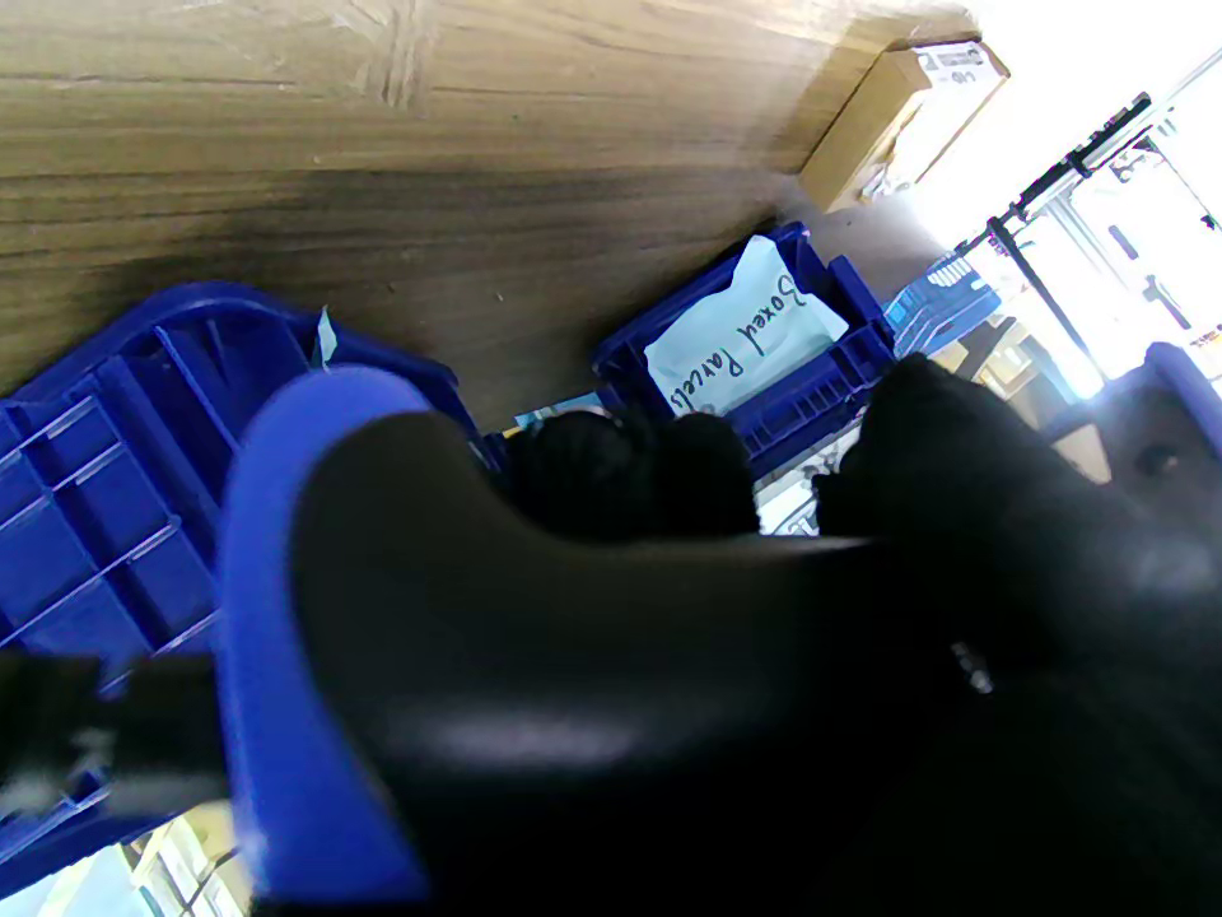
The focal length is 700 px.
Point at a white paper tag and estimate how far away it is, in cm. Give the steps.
Position in the image: (751, 333)
Edges: (669, 403), (797, 286)
Size in pixels = sqrt((797 - 669)^2 + (403 - 286)^2) = 173 px
Physical size: about 12.5 cm
Depth = focal length * physical size / size in pixels = 700 * 12.5 / 173 = 50.6 cm
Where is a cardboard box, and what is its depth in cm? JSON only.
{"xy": [927, 87], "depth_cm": 40.3}
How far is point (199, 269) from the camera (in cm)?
25.1
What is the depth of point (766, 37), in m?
0.337
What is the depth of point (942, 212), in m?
0.834
